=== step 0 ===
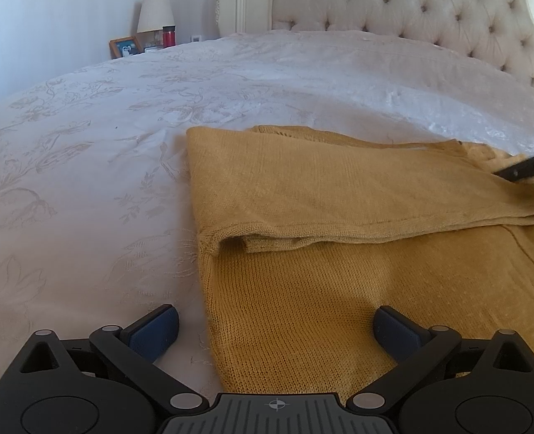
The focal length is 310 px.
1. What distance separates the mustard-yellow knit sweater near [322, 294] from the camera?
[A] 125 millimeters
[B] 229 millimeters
A
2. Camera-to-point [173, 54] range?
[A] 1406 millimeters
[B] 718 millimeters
B
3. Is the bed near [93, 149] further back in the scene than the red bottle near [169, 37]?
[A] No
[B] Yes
A
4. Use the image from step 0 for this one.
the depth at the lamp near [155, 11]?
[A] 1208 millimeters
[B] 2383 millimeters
A
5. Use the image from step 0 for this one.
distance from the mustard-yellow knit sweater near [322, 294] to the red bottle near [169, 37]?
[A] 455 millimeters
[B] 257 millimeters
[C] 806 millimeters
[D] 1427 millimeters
D
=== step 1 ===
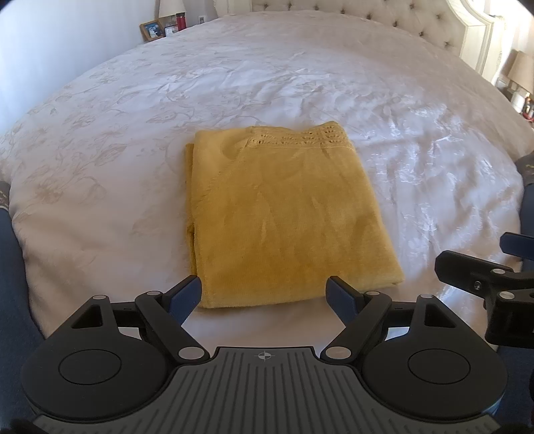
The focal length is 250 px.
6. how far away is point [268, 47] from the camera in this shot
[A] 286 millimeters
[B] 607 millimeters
B
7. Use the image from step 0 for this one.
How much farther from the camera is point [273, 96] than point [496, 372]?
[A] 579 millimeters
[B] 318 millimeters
B
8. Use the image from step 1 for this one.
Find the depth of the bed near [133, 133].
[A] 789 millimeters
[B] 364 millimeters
B
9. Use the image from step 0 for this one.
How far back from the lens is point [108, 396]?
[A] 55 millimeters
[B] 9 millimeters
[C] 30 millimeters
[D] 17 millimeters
A
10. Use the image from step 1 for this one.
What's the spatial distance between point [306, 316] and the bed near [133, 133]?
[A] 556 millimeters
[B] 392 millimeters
B
